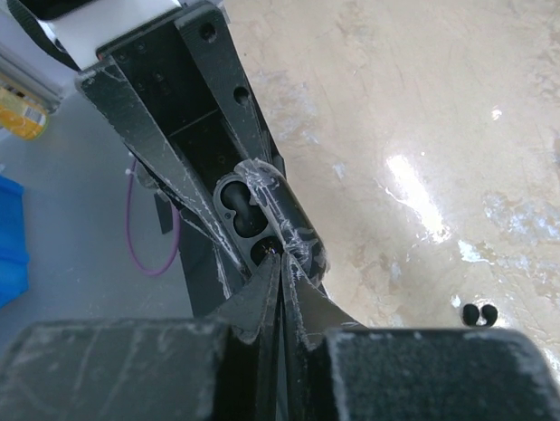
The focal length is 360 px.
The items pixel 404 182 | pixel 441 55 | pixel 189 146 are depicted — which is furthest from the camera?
pixel 441 55

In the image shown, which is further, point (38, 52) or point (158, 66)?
point (38, 52)

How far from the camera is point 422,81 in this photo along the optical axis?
0.409 metres

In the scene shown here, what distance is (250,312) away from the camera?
83mm

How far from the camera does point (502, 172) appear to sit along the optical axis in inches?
13.42

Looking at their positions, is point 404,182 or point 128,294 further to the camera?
point 128,294

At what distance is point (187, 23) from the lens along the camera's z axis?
0.160 metres

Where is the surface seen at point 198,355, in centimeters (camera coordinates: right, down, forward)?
(-0.7, 1.3, 3.2)

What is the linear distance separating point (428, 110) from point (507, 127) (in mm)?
80

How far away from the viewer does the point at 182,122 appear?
196 millimetres

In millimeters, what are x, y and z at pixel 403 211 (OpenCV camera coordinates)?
(126, 1, 363)

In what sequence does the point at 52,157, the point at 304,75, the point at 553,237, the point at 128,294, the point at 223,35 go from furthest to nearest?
the point at 52,157 > the point at 304,75 > the point at 128,294 > the point at 553,237 > the point at 223,35

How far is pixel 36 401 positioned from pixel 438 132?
1.348ft

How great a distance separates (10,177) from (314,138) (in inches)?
22.12

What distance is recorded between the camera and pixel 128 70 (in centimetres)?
17.1

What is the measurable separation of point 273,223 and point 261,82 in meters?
0.395

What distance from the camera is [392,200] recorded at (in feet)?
1.218

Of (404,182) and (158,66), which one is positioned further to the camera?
(404,182)

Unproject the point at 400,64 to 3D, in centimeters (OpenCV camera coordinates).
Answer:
(14.5, -17.6, 42.8)

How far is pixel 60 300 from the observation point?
48.6 cm

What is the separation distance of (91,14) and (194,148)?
7.8 cm

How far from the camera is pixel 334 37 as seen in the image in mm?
482

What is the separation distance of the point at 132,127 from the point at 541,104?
1.257ft
